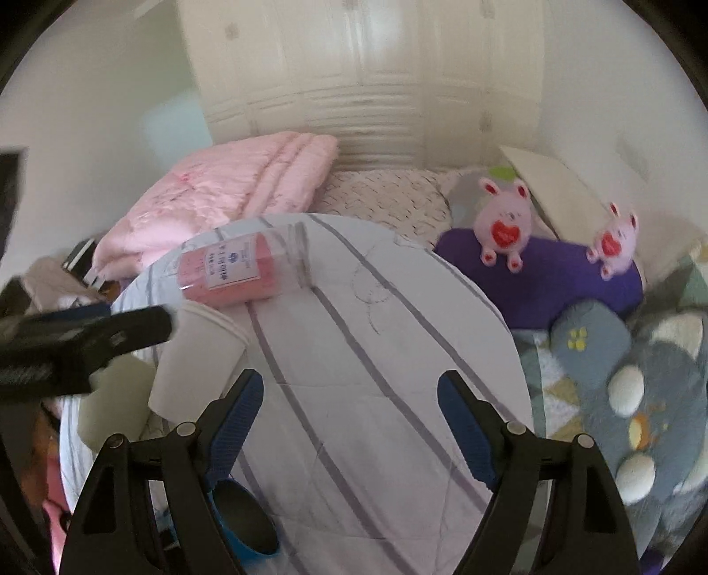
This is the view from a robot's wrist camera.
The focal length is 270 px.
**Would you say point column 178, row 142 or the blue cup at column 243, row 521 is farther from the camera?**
point column 178, row 142

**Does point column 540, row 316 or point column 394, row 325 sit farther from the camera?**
point column 540, row 316

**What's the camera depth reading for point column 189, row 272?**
0.225 metres

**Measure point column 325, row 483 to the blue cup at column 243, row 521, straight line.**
0.065 metres

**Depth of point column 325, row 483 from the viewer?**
0.158 metres

